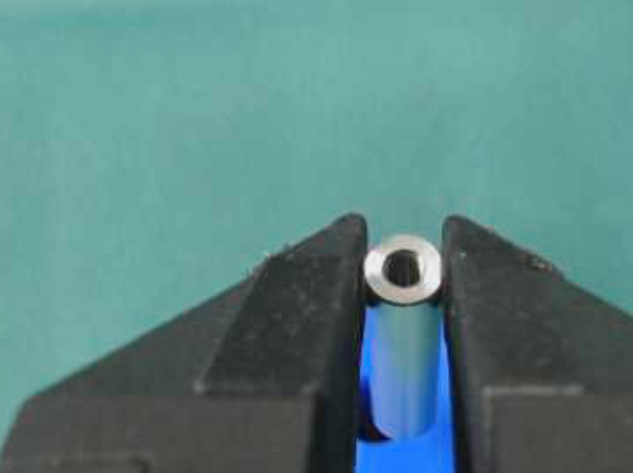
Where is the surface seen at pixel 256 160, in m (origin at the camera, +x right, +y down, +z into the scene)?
(-0.015, -0.019, 0.287)

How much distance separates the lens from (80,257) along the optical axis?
28.0cm

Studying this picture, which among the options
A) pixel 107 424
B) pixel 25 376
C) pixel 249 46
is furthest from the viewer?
pixel 249 46

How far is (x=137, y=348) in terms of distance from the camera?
0.350 feet

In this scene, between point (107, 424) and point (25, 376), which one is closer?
point (107, 424)

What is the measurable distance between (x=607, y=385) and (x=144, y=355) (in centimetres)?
4.1

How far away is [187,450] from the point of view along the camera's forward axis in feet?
0.288

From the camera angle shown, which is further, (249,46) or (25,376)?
(249,46)

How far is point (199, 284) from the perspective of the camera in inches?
10.82

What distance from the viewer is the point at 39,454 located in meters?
0.087

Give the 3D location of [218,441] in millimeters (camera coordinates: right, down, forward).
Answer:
(-7, 16, 89)

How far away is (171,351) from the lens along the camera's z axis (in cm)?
10.5

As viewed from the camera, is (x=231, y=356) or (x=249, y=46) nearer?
(x=231, y=356)

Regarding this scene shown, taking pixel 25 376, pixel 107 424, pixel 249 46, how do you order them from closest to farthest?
pixel 107 424, pixel 25 376, pixel 249 46

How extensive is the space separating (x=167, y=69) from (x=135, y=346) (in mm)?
202

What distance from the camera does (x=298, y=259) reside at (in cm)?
13.2

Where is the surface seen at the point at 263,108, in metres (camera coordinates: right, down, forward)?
(-0.013, -0.032, 0.293)

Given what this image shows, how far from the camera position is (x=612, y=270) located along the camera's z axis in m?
0.267

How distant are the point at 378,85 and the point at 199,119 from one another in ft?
0.151

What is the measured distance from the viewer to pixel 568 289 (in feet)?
0.397

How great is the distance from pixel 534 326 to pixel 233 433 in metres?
0.035
